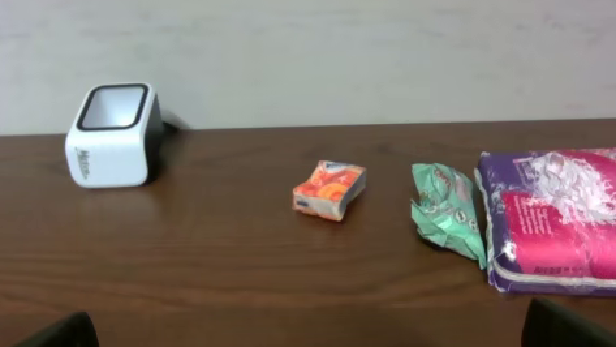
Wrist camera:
**After a quarter turn clockwise, is the small orange packet located at (323, 196) below or above the green packet located at (444, 210)?**
Above

**To keep a tool well away from the small orange packet located at (323, 196), on which side of the green packet located at (444, 210) should it wait, left or right in the image?**
Right

